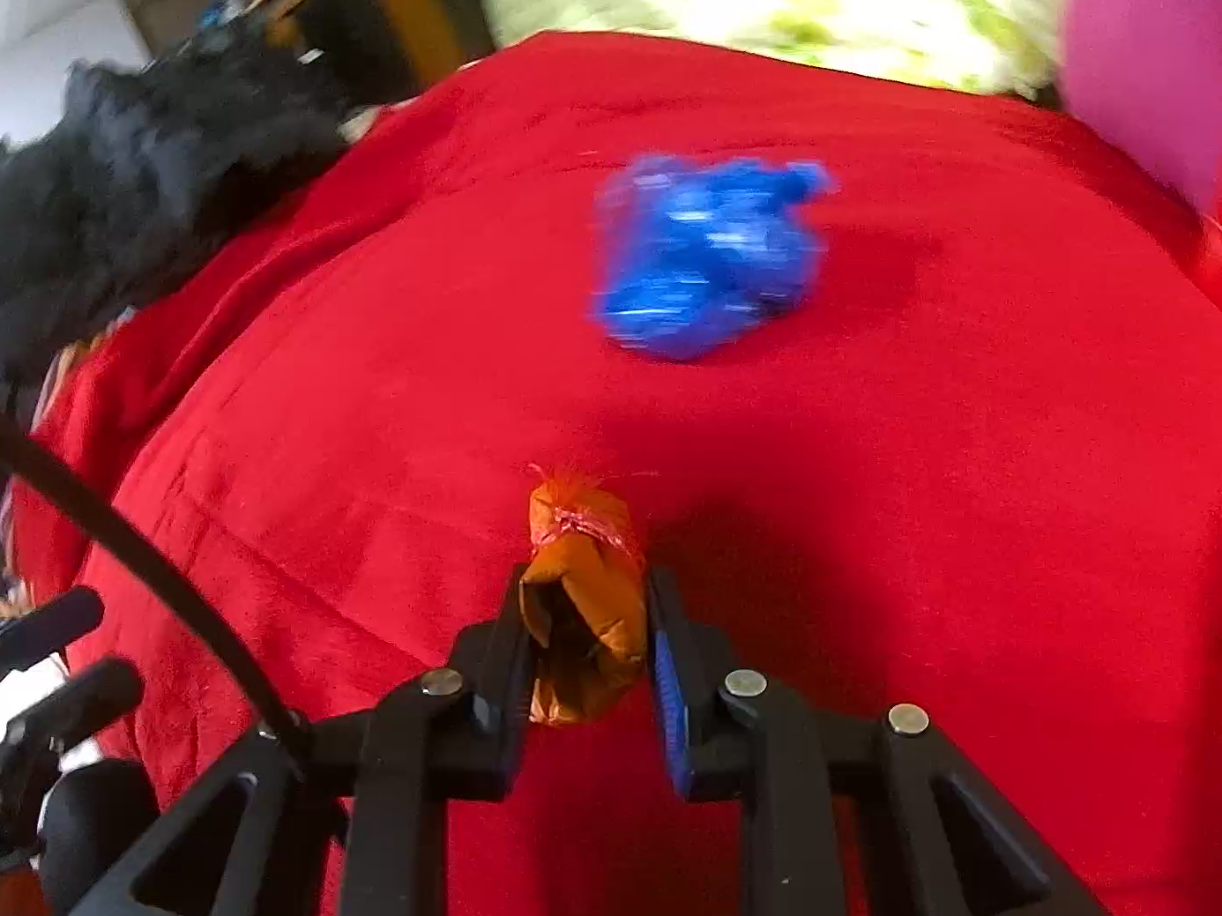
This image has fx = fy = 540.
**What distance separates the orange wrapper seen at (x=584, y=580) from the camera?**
10.6 cm, roughly.

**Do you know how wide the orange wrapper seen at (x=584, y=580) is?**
Around 2.5 cm across.

